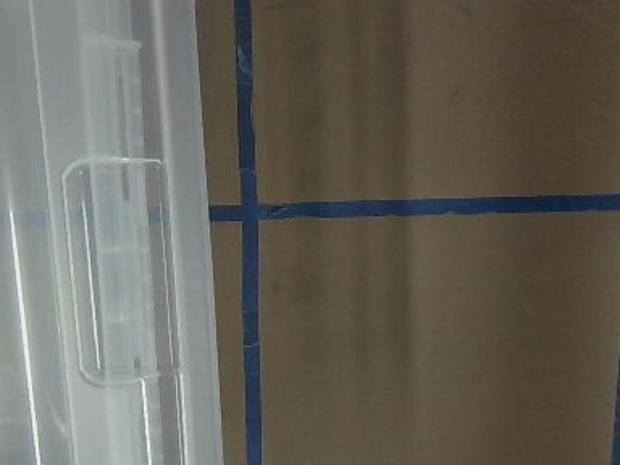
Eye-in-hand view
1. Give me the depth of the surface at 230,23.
45.0 cm
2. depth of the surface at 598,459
50.0 cm
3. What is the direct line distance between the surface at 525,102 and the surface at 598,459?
23.4 cm
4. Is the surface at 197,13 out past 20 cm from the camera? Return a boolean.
True
